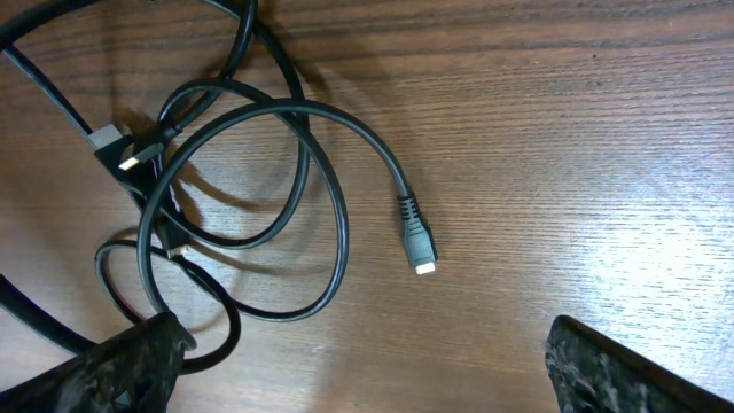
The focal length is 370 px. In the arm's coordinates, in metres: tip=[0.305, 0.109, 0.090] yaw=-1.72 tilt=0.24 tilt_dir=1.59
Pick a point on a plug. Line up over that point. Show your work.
Plug: pixel (419, 244)
Where the gripper would land: (411, 190)
Gap right in the image ≈ 0.006 m
Gap up in the image ≈ -0.027 m
Image right, in the arm's axes = (cos(yaw), sin(yaw)) = (cos(-1.72), sin(-1.72)) = (-0.149, -0.989)
Image up, in the arm's axes = (-sin(yaw), cos(yaw)) = (0.989, -0.149)
Move = gap right * image right + gap up * image up = 0.006 * (-0.149, -0.989) + (-0.027) * (0.989, -0.149) = (-0.028, -0.002) m
New position = tip + move = (0.305, 0.109) + (-0.028, -0.002) = (0.277, 0.107) m
Length of the move = sqrt((-0.028)^2 + (-0.002)^2) = 0.028 m
Lined up to begin with (within 0.02 m)? 0.028 >= 0.02, so no
